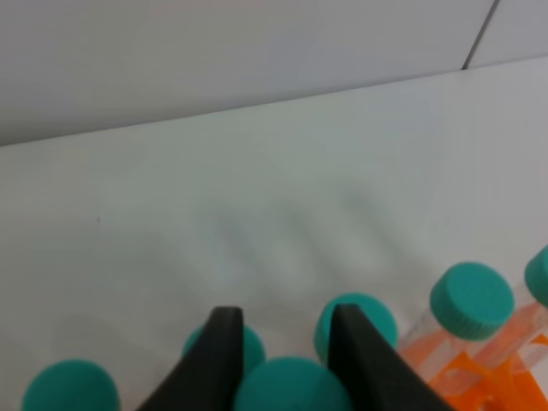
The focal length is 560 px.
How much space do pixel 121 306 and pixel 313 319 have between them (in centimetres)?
9.3

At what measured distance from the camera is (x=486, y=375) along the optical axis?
0.732 ft

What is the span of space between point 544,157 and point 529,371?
0.185 metres

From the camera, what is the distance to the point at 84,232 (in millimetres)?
288

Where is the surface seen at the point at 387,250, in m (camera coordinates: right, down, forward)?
(0.063, 0.025, 0.310)

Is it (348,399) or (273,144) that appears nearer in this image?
(348,399)

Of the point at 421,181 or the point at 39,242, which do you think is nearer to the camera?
the point at 39,242

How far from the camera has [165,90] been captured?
1.091 feet

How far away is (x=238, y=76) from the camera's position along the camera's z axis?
345 mm

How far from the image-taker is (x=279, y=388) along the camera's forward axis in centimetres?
10.1

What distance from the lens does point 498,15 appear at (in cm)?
38.5

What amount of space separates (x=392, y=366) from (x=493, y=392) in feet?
0.504

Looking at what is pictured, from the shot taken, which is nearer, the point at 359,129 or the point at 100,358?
the point at 100,358

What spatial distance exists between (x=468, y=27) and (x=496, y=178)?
10.8 centimetres

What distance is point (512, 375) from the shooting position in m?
0.229

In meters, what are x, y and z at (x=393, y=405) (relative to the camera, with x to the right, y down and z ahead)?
(0.017, 0.029, 0.081)

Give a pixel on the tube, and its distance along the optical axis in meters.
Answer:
[291, 391], 0.101 meters

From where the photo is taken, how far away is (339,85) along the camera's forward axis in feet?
1.263
